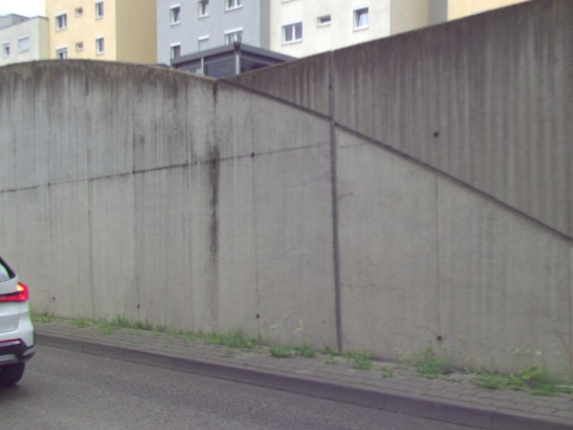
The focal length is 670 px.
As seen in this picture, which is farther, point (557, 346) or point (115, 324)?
point (115, 324)

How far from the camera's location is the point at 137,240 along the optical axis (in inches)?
393

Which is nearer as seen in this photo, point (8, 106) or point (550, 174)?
point (550, 174)

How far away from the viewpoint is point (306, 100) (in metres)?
7.72

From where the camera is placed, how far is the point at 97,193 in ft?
35.1

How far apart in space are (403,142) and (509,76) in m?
1.23

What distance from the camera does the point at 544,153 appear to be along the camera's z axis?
5.83 m

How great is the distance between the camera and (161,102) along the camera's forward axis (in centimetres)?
955

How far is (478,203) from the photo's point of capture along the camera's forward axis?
6.27m

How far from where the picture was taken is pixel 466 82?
21.0 feet

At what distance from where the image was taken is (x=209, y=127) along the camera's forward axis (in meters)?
8.87

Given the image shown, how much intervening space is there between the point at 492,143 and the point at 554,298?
145 cm

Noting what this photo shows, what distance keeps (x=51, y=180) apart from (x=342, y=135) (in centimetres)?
645

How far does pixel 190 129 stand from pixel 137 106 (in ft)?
4.30

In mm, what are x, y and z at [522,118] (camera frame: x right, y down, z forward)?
(2095, -821, 5988)

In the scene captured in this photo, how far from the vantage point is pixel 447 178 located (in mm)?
6502

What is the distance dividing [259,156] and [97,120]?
366 centimetres

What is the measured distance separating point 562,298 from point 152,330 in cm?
495

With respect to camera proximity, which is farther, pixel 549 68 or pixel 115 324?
pixel 115 324

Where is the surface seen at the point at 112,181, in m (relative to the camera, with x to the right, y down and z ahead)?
(-2.70, -0.50, 10.44)

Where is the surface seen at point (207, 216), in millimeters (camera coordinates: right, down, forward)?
(-1059, 20, 8932)

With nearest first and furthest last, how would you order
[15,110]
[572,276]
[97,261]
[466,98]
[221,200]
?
[572,276]
[466,98]
[221,200]
[97,261]
[15,110]

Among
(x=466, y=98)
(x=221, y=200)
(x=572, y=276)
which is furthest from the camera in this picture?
(x=221, y=200)
